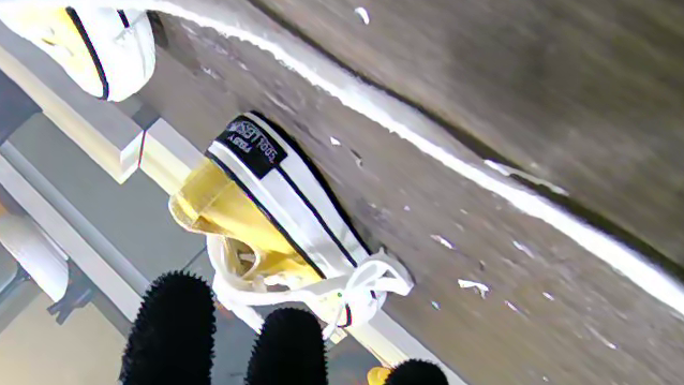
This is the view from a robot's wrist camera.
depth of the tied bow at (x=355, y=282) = 349 millimetres.
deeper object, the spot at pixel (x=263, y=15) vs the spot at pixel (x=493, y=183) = The spot at pixel (x=263, y=15).
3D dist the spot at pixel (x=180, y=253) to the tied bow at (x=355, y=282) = 315 millimetres.
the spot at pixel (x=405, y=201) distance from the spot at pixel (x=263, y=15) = 93 millimetres.
